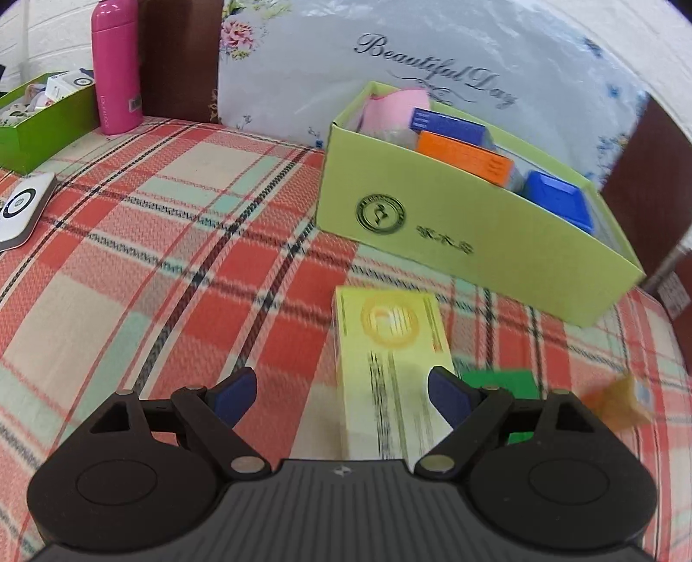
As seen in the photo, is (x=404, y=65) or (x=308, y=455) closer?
(x=308, y=455)

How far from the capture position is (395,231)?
22.6 cm

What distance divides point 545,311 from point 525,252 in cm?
7.7

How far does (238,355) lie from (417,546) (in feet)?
0.49

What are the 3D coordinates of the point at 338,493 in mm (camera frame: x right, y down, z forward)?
(-1, 38, 52)

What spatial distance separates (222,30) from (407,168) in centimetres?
28.2

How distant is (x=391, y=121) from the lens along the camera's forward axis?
266 millimetres

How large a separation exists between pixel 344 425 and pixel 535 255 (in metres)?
0.18

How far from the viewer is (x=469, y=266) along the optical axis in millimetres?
232

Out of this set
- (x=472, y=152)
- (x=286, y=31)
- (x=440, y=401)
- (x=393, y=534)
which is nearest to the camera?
(x=393, y=534)

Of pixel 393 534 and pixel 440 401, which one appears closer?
pixel 393 534

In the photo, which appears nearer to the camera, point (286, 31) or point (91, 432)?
point (91, 432)

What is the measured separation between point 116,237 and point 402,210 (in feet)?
0.70

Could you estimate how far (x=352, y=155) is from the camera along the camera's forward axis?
189mm

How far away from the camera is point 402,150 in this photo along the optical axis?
17.8 centimetres

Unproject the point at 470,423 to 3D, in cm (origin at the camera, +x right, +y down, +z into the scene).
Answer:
(3.4, 3.5, 7.6)

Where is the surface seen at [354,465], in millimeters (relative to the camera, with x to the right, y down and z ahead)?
(3, 36, 61)

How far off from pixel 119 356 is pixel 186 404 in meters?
0.11

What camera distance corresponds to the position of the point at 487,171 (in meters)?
0.17

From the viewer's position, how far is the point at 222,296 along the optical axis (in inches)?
7.55

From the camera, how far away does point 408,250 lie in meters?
0.24

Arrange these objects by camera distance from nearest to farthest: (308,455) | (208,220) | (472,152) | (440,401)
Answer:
(440,401) < (308,455) < (472,152) < (208,220)

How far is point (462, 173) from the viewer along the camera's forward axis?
17.7 centimetres
